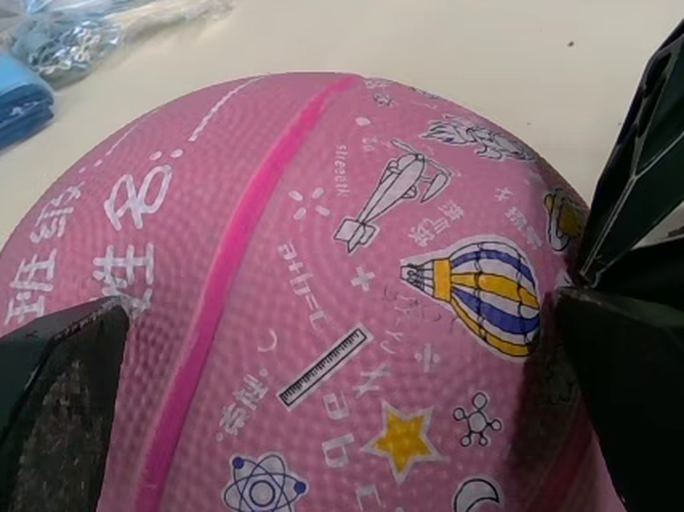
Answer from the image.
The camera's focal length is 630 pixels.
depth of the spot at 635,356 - 8.2 centimeters.
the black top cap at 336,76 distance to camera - No black top cap visible.
